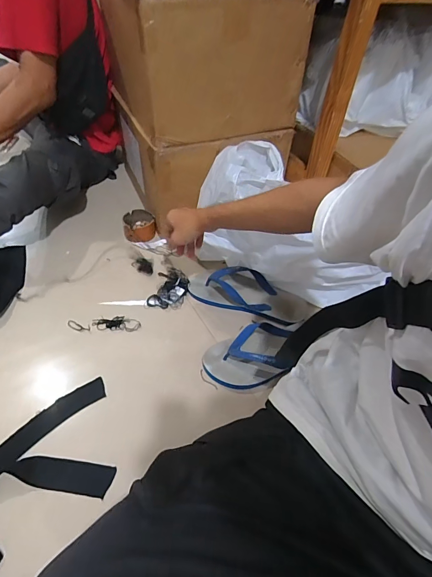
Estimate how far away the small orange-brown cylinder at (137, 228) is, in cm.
90.9
